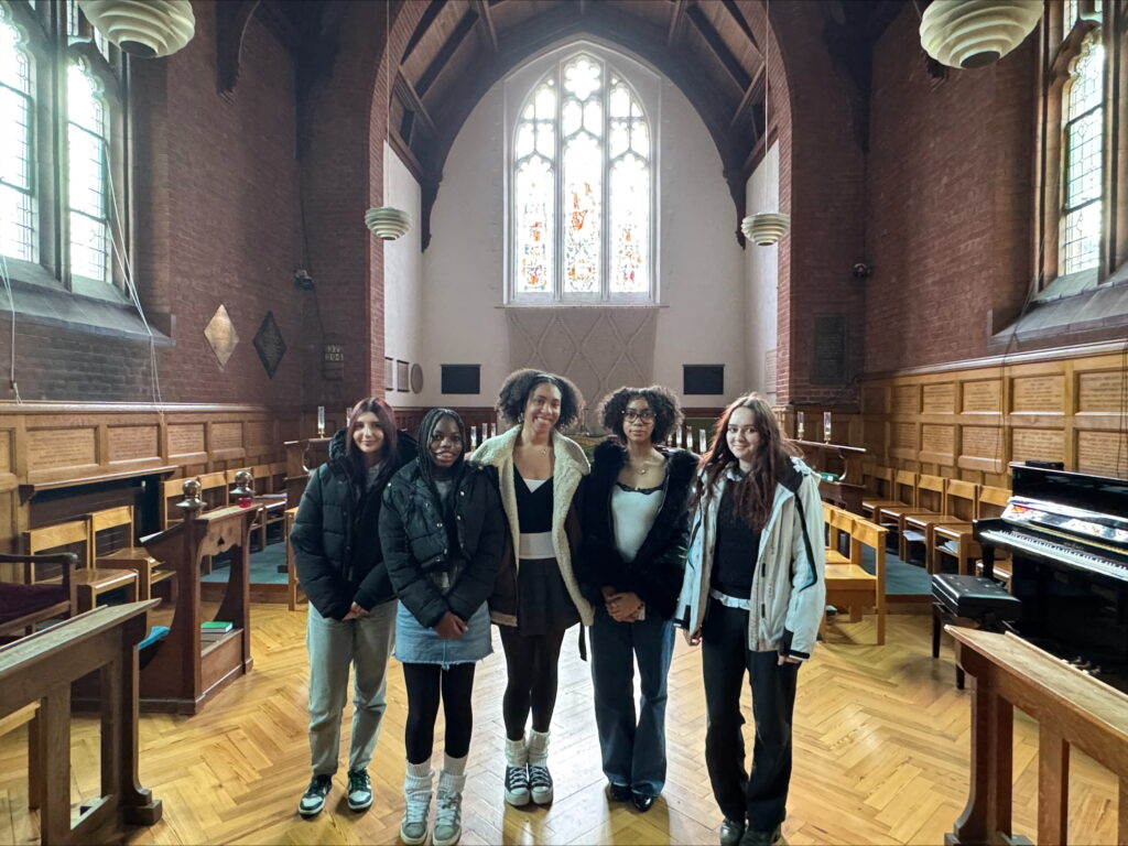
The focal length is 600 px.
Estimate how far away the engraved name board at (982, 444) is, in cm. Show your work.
Edges: (960, 442), (1000, 442)
True size ~ 34.5 cm
Size in the image = 1000 - 960 = 40 px
Distance = focal length * true size / size in the image = 600 * 34.5 / 40 = 517.5 cm
